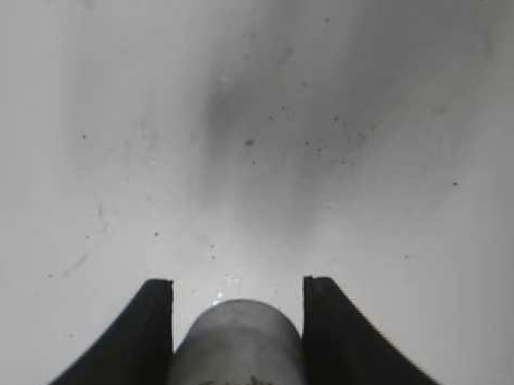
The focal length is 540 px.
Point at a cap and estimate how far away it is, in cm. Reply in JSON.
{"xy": [235, 382], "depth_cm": 10.4}
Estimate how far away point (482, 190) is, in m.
0.142
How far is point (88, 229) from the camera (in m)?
0.161
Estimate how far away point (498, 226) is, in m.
0.145
